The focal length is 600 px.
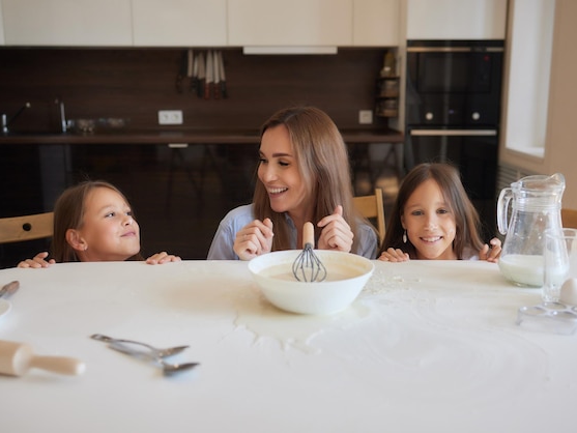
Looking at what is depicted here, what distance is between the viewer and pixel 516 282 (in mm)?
1147

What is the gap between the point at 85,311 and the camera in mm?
1037

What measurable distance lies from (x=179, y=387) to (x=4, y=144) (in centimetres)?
316

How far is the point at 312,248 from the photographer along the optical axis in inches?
43.8

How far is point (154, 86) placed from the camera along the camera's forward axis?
13.1ft

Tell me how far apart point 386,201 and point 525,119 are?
92 centimetres

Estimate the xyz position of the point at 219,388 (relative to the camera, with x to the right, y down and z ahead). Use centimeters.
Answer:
(-9, 22, 75)

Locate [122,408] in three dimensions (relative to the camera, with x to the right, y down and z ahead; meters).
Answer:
(-0.20, 0.23, 0.71)

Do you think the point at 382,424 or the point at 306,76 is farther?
the point at 306,76

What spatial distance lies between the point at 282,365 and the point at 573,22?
234 cm

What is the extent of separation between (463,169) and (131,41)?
2.11 m

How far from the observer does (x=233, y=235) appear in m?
1.67

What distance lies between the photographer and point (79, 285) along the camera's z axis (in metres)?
1.19

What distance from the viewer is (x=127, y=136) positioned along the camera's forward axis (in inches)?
138

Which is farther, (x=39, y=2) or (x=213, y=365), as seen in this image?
(x=39, y=2)

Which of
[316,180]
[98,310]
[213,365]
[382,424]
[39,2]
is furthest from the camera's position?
[39,2]

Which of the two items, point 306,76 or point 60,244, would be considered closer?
point 60,244

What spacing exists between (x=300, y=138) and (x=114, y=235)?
579 millimetres

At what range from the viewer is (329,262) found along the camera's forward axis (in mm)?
1140

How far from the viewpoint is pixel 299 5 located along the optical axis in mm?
3531

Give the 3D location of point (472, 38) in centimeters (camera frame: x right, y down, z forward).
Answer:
(105, -101, 339)

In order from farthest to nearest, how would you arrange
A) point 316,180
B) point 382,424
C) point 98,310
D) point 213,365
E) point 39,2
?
point 39,2 > point 316,180 > point 98,310 > point 213,365 > point 382,424

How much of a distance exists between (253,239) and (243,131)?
2703 millimetres
